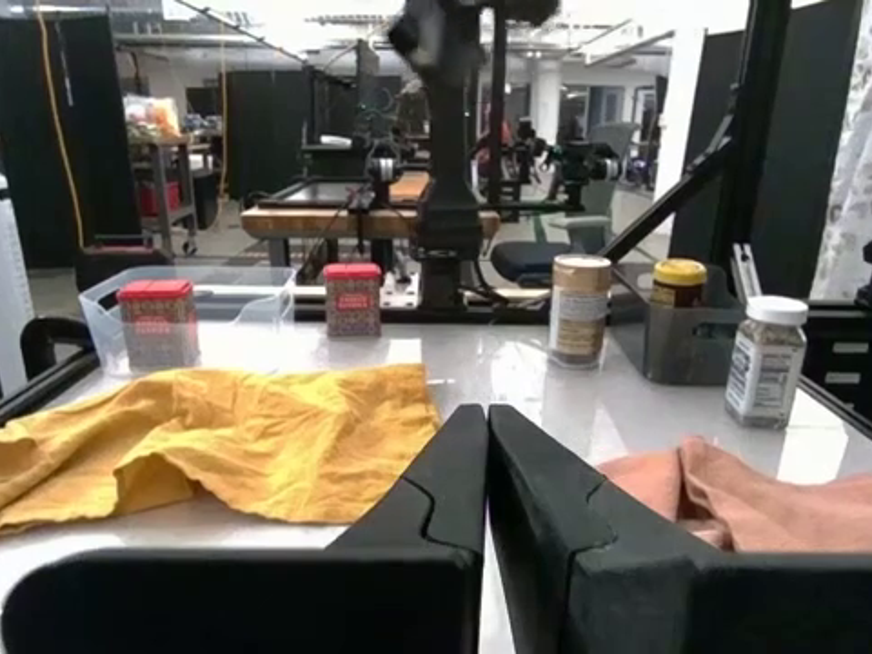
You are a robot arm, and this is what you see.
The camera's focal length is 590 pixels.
The distance between the camera and the mustard cloth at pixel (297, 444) comes out to 45.5 cm.
Relative to the jaws, the side-to-side position of the mustard cloth is 11.9 cm left.
To be aimed dead at the mustard cloth, I should move in my camera view down.
